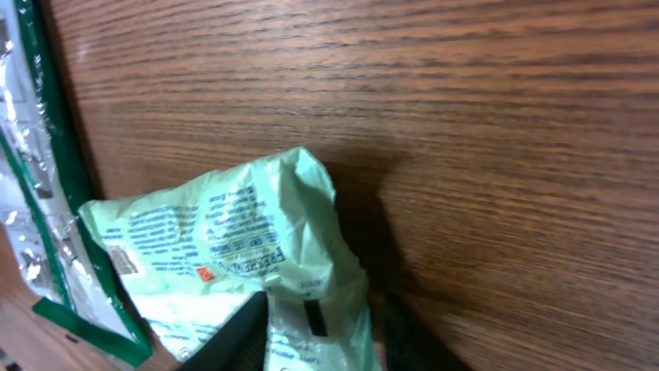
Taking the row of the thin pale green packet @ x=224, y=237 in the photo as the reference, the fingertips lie below it.
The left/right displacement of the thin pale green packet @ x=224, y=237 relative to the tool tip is 2.6 cm left.
